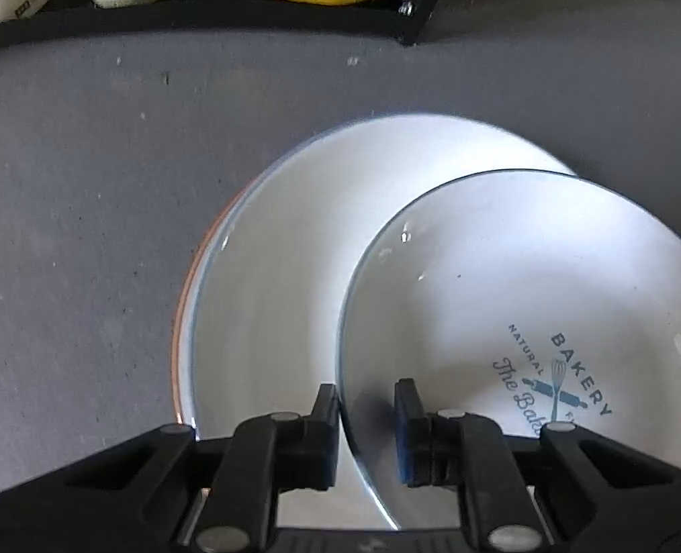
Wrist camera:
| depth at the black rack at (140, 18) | 21.7 cm |
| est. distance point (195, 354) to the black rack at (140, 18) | 17.8 cm |
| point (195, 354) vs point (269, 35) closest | point (195, 354) |
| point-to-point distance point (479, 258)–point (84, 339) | 16.0 cm |
